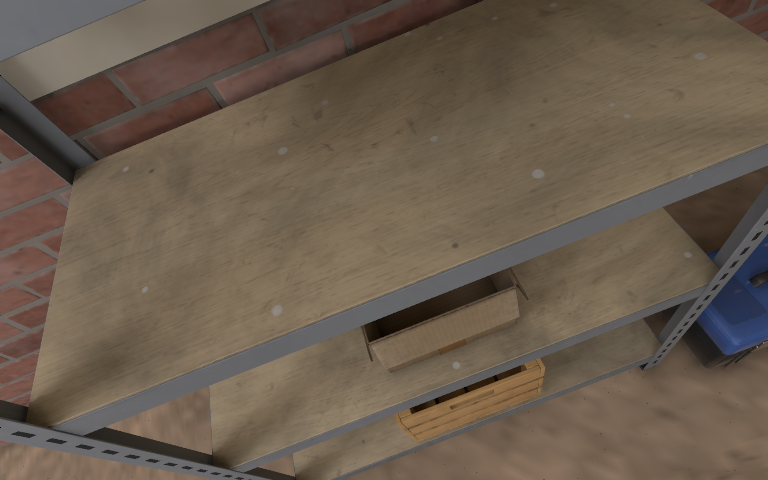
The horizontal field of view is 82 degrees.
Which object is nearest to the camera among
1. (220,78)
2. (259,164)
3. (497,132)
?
(497,132)

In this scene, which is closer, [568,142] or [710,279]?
[568,142]

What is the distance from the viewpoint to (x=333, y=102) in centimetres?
62.0

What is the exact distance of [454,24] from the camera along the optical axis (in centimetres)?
65.1

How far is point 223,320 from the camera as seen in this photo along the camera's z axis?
46.2 centimetres

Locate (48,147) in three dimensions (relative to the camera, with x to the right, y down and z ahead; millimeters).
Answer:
(-497, -137, 651)

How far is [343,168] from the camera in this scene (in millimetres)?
542

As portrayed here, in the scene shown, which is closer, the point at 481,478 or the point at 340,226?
the point at 340,226

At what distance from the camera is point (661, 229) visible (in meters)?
0.768

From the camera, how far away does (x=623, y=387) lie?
105.1 centimetres

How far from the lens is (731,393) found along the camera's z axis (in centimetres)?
99.2

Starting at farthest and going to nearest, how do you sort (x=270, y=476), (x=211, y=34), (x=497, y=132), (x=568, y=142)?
1. (x=270, y=476)
2. (x=211, y=34)
3. (x=497, y=132)
4. (x=568, y=142)

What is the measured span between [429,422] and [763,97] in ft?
2.426

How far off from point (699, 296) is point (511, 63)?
50.9cm

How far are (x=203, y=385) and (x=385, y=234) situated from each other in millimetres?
251

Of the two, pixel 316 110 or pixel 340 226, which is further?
pixel 316 110

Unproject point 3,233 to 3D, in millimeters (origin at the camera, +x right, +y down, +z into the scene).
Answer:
(-677, -12, 782)

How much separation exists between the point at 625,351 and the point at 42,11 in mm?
1126

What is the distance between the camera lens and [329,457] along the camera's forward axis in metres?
1.031

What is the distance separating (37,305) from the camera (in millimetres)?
946

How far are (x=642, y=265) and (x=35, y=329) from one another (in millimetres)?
1271

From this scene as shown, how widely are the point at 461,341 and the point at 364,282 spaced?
0.336 meters

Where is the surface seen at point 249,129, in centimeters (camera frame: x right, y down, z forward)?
(-19.4, -15.9, 63.3)
